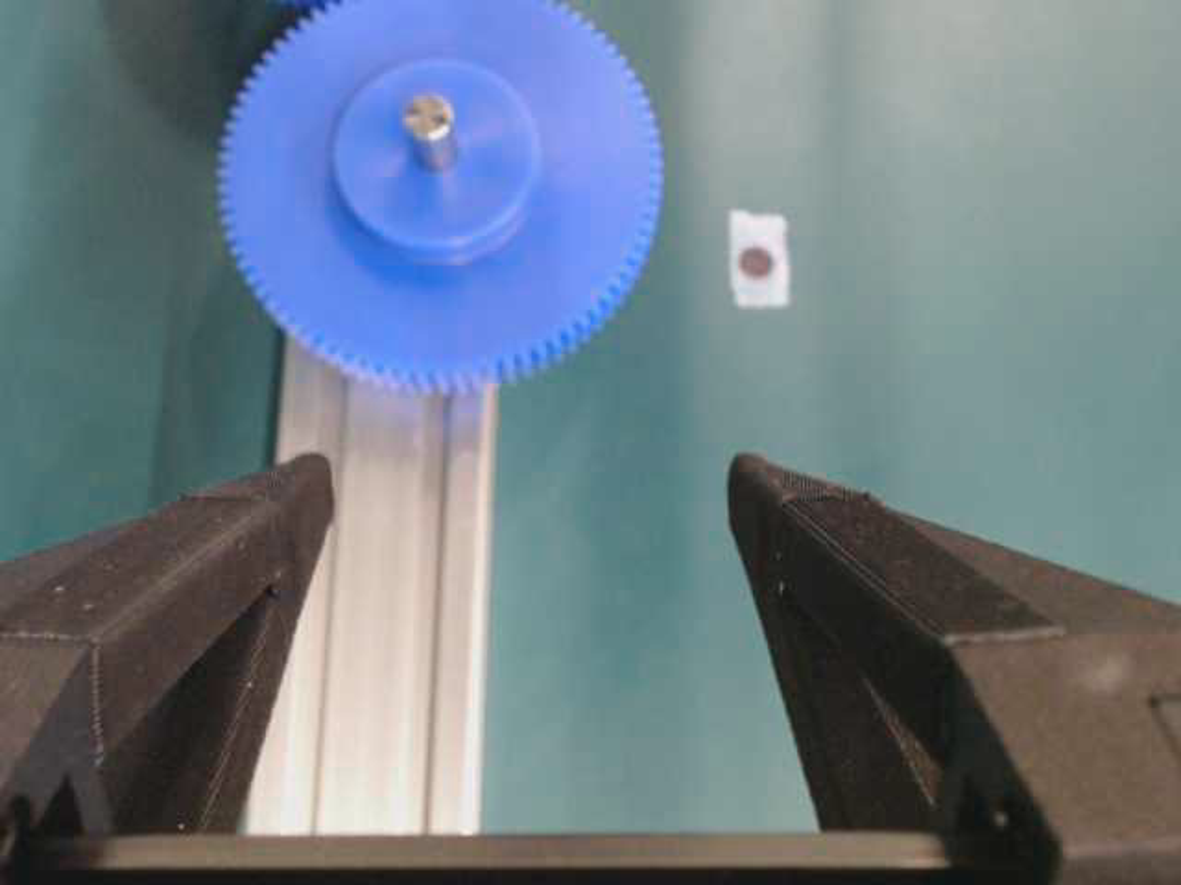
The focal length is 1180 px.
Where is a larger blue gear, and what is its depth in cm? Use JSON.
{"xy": [462, 277], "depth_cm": 31.0}
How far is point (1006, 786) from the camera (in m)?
0.088
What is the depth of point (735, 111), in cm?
37.6
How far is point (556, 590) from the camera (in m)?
0.339
